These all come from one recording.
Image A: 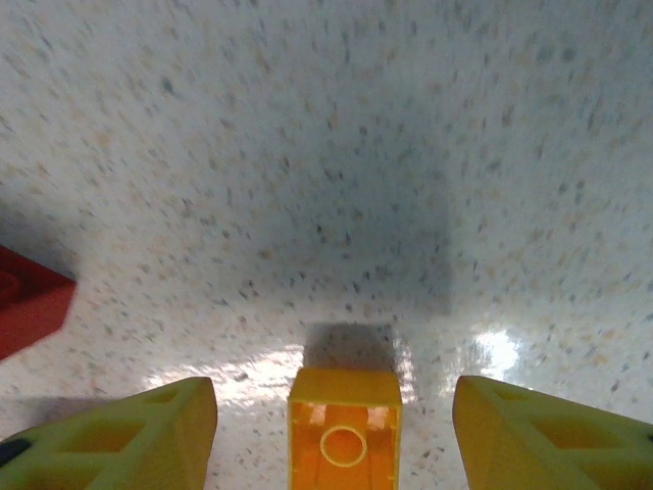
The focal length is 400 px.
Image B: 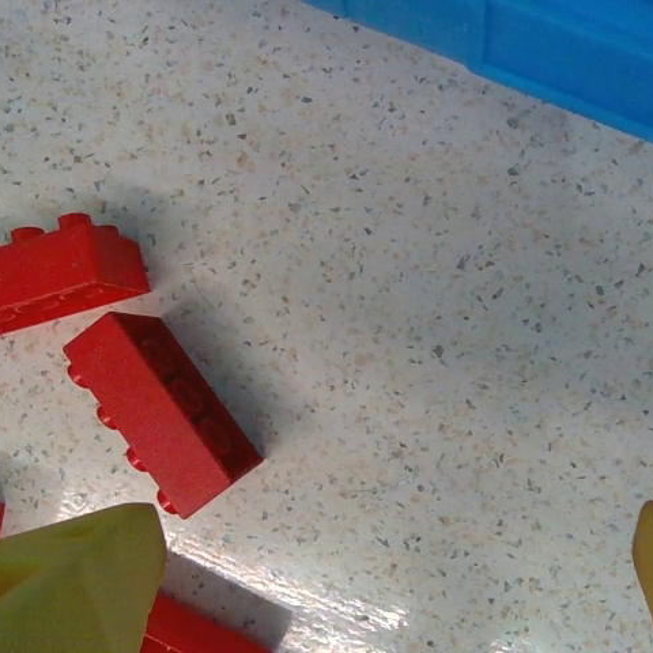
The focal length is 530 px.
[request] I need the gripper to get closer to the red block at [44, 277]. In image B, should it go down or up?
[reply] Up.
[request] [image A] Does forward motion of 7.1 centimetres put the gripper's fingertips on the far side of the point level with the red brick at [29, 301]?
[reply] Yes.
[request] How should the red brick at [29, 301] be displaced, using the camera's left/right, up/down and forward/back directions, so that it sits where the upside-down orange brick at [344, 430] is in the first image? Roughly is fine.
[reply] Right by 9 centimetres, down by 4 centimetres, forward by 0 centimetres.
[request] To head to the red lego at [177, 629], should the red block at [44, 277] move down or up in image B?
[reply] Down.
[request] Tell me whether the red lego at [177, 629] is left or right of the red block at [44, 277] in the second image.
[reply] Right.
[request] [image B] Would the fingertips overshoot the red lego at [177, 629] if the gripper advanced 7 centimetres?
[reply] Yes.
